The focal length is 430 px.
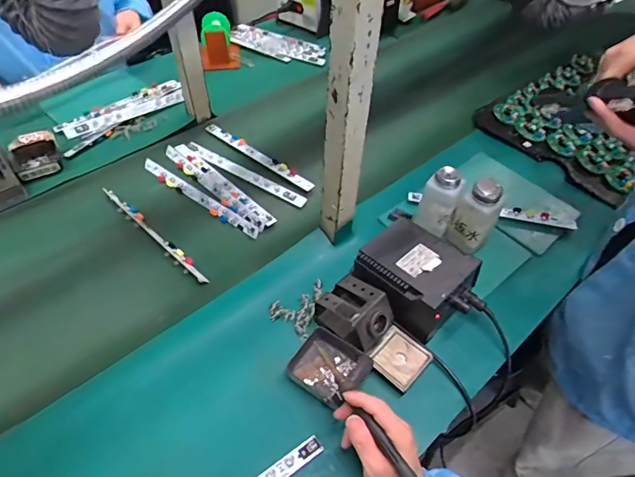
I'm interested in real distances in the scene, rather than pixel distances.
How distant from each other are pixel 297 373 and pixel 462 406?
0.22 metres

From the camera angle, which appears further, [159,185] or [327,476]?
[159,185]

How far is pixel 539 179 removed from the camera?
82.5 centimetres

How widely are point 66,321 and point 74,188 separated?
26.4cm

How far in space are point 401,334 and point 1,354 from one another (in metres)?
0.56

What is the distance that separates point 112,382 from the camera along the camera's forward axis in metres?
0.59

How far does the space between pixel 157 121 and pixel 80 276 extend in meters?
0.39

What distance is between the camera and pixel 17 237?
714 millimetres

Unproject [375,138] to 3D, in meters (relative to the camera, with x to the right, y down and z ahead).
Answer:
(0.163, -0.282, 1.208)

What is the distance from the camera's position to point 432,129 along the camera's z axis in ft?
3.50

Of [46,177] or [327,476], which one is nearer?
[327,476]

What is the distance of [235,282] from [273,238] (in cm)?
10.1

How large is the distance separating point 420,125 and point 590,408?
71.8 centimetres

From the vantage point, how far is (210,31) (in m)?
1.04

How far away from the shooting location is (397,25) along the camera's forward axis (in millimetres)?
1235

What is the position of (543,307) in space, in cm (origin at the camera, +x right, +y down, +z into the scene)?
(36.0, 10.9, 68.1)

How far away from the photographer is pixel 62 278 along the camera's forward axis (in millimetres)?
679

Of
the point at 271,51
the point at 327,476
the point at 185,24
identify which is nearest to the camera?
the point at 327,476

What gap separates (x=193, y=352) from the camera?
0.64 metres

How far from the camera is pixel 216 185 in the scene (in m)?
0.79

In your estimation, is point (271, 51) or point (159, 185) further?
point (271, 51)

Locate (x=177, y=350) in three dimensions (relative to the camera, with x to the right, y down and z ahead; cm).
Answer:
(-20.8, 16.6, 63.4)

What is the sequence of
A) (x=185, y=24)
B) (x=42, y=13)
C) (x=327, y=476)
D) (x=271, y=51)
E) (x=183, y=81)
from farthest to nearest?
1. (x=271, y=51)
2. (x=183, y=81)
3. (x=185, y=24)
4. (x=42, y=13)
5. (x=327, y=476)
